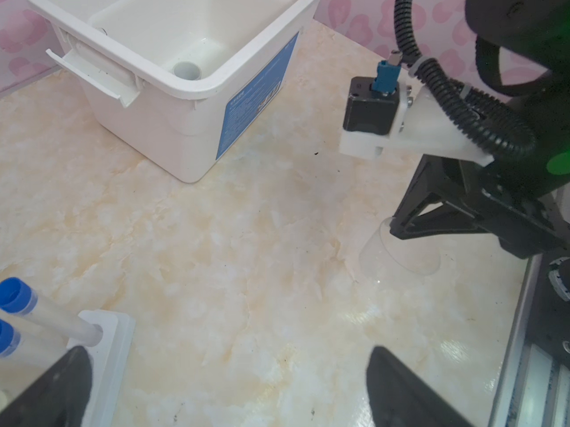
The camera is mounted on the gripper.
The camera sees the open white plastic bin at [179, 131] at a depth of 11.3 inches.
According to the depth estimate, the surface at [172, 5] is 16.7 inches from the camera.
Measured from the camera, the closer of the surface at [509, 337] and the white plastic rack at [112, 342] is the white plastic rack at [112, 342].
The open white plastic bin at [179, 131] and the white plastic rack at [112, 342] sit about 7.7 inches from each other.
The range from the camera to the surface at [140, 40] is 15.7 inches.
